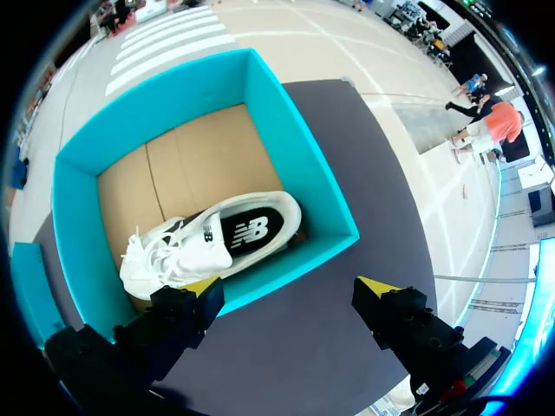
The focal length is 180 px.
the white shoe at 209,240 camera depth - 17 centimetres
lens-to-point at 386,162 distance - 39 centimetres
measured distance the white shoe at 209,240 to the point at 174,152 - 21 centimetres
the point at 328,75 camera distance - 134 centimetres
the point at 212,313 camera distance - 9 centimetres
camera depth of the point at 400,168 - 40 centimetres
